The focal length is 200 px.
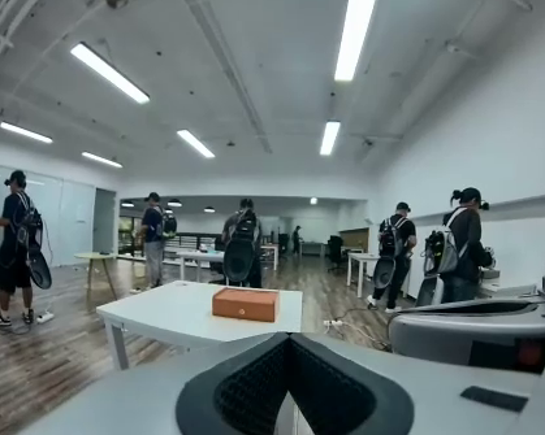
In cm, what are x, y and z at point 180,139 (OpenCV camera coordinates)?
(-246.5, -210.6, 492.6)

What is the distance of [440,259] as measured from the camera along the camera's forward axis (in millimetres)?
1252

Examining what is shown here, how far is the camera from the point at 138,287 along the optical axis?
10.133ft

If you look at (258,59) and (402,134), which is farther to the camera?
(402,134)

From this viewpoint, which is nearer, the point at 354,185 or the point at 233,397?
the point at 233,397

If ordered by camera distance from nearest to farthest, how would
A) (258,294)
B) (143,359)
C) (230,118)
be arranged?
(258,294) < (143,359) < (230,118)

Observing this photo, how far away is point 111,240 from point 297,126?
20.268ft

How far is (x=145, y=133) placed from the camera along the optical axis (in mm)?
4516

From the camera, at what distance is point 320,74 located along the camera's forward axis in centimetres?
260.8

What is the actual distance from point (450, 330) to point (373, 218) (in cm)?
532.8

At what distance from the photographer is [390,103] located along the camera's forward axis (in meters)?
2.769

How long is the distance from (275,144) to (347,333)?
458.1cm

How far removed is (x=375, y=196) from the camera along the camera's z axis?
472.8cm

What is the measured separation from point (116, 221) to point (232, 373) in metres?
7.202

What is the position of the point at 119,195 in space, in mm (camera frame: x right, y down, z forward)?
(-5062, -816, 5685)

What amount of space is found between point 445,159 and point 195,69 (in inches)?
154.57

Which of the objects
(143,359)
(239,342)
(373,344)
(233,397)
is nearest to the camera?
(233,397)

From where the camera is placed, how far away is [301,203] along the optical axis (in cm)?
579.6

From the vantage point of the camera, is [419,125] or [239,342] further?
[419,125]

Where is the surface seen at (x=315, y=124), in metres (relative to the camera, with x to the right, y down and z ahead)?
(0.881, -2.000, 3.941)

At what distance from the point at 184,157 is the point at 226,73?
344.0 centimetres

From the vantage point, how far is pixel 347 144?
4.328m

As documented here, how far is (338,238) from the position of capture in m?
5.457
